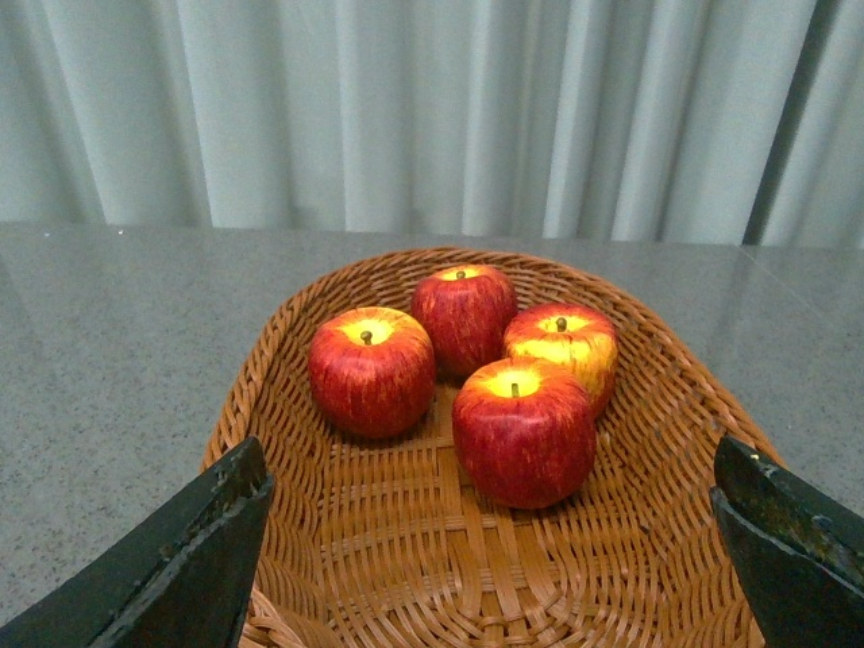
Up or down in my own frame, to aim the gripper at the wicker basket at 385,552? To aim directly at the wicker basket at 385,552, the end effector must shift, in its own frame, down.
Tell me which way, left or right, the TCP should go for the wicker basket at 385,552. Horizontally, the wicker basket at 385,552 is offset from the gripper to the left.
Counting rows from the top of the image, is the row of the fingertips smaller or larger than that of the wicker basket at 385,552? The row number is smaller for the fingertips.
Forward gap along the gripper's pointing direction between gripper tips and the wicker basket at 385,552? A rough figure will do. Counting only the direction the gripper points, the wicker basket at 385,552 is ahead of the jaw tips by 3 in.
